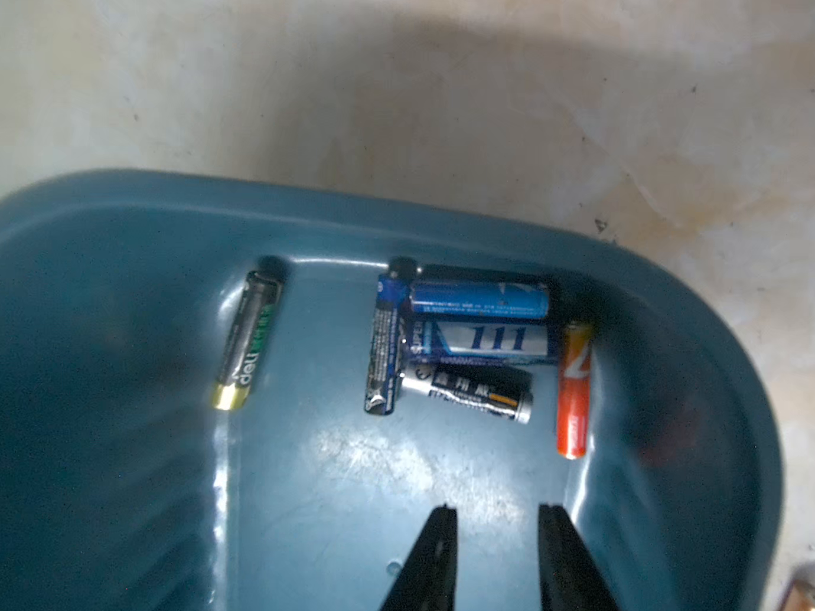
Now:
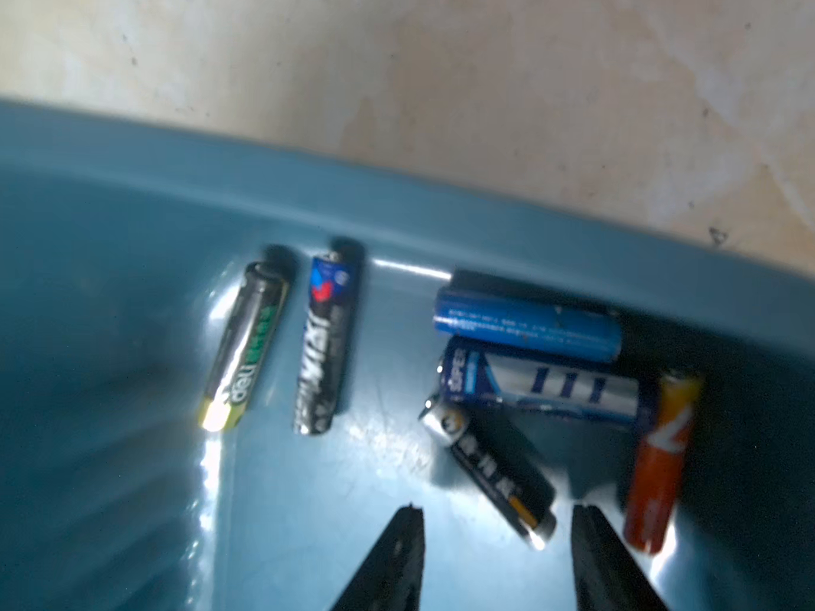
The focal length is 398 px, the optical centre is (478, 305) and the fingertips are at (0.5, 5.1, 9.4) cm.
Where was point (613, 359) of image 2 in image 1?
[542, 317]
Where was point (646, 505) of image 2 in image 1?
[569, 422]
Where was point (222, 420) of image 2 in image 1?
[231, 402]
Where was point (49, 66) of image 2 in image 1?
[58, 122]
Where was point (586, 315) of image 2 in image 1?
[522, 289]
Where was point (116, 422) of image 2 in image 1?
[150, 406]
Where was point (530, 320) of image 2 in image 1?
[482, 296]
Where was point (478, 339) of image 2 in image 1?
[444, 313]
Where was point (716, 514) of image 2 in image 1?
[616, 419]
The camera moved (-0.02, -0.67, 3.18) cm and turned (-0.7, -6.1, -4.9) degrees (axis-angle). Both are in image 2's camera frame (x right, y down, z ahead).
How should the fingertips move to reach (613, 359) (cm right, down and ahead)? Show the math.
Same point in image 1: (542, 317)
Lens distortion: small
With the camera's turn undone = (542, 317) rotated by (0.7, 6.1, 4.9) degrees = (585, 320)
Disparity in y = 320 - 359 = -39 px
Pixels from centre = 320 - 305 = 15 px
Depth = (focal length * move down - pixels from centre * move ahead) / disparity = (398 * (-0.67) - 15 * 3.18) / (-39) = (-266.66 - 47.7) / (-39) = -314.36 / (-39) = 8.1 cm
Right of the camera = (x - centre x) * depth / focal length = (613 - 478) * 8.1 / 398 = 2.7 cm
Down from the camera = (y - centre y) * depth / focal length = (359 - 305) * 8.1 / 398 = 1.1 cm
From the fingertips = (right, down, depth) - fingertips = (2.7, 1.1, 8.1) - (0.5, 5.1, 9.4) = (2.2, -4.0, -1.3) cm
Between the fingers? no
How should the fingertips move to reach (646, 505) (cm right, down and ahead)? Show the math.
Same point in image 1: (569, 422)
Lens distortion: small
With the camera's turn undone = (569, 422) rotated by (0.7, 6.1, 4.9) degrees = (604, 429)
Disparity in y = 429 - 505 = -76 px
Pixels from centre = 429 - 305 = 124 px
Depth = (focal length * move down - pixels from centre * move ahead) / disparity = (398 * (-0.67) - 124 * 3.18) / (-76) = (-266.66 - 394.32) / (-76) = -660.98 / (-76) = 8.7 cm
Right of the camera ~ 3.7 cm
Down from the camera ~ 4.1 cm
From the fingertips = (right, down, depth) - fingertips = (3.7, 4.1, 8.7) - (0.5, 5.1, 9.4) = (3.2, -1.0, -0.7) cm
Between the fingers? maybe
